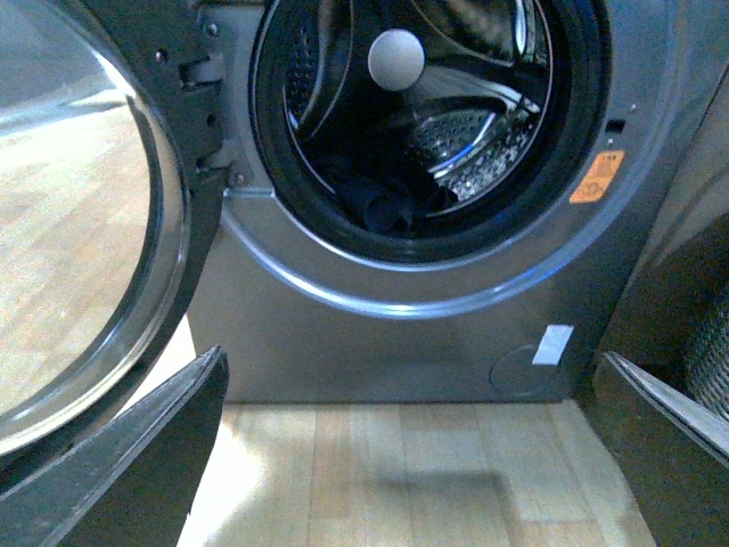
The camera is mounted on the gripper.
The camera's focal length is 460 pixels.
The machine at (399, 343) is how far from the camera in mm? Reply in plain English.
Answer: About 676 mm.
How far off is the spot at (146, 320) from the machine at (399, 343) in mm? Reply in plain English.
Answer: The distance is about 355 mm.
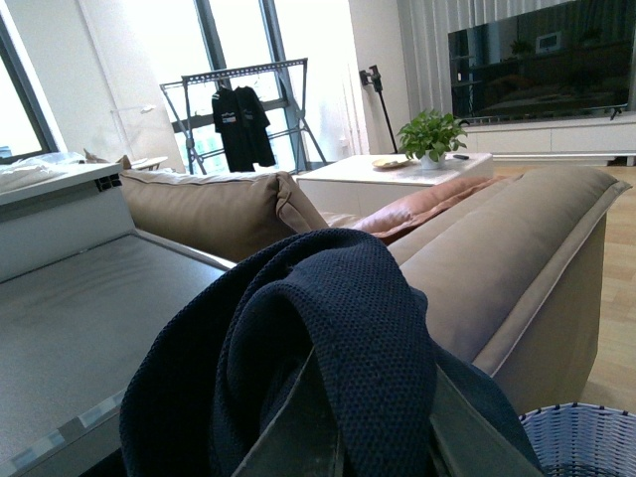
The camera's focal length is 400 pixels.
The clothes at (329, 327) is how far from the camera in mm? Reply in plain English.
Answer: About 67 mm.
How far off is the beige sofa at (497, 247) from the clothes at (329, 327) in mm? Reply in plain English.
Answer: The distance is about 683 mm.
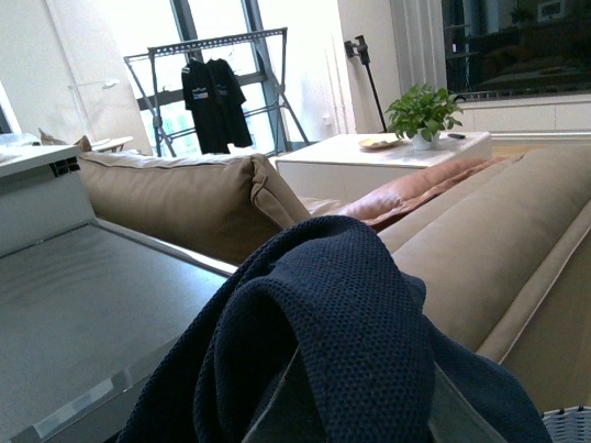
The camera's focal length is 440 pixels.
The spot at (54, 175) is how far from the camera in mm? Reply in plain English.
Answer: About 683 mm.
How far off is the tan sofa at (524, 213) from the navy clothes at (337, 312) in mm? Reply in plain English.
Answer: The distance is about 775 mm.
